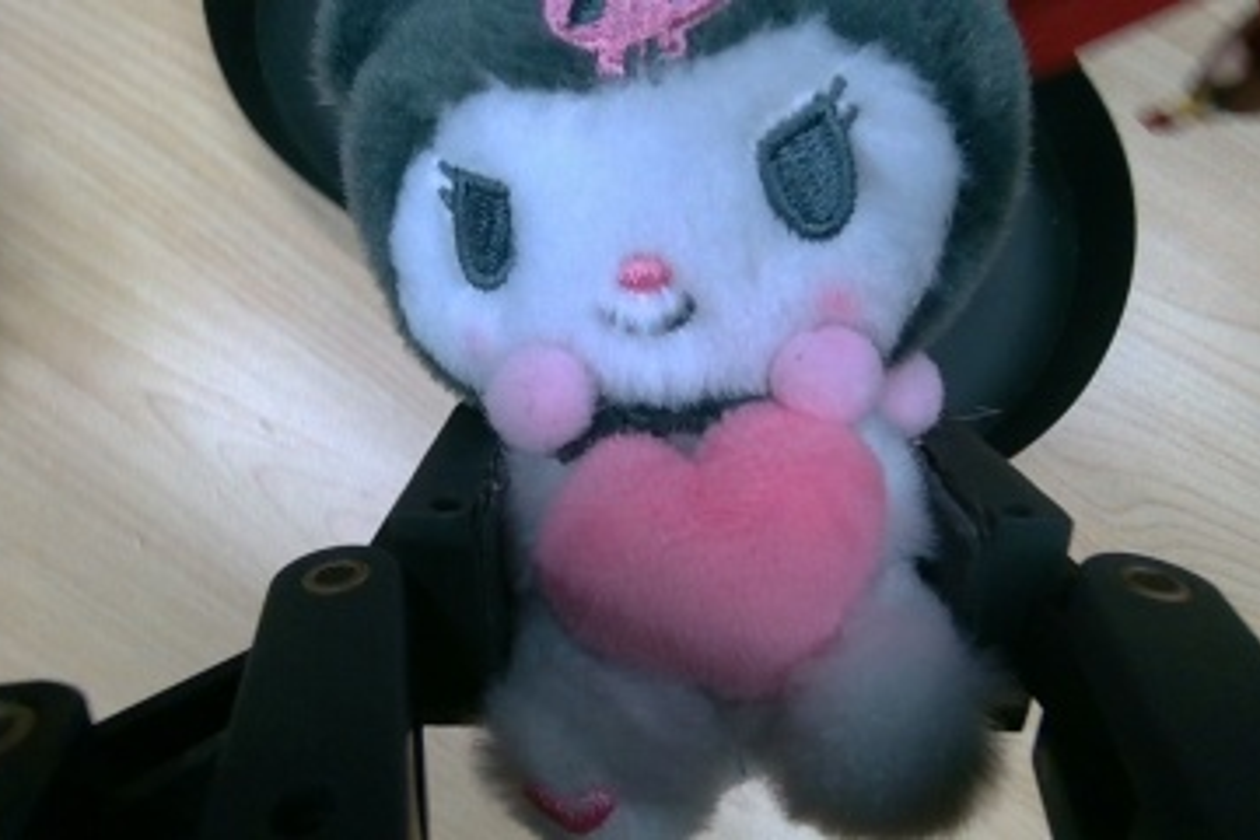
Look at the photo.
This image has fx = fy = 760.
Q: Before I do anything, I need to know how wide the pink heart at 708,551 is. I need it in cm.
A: Just about 3.1 cm.
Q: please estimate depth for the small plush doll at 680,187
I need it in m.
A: The camera is 0.072 m from the small plush doll at 680,187.
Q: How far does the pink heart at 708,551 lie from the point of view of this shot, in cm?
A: Roughly 7.2 cm from the viewpoint.
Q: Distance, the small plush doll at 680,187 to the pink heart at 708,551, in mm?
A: Roughly 35 mm.
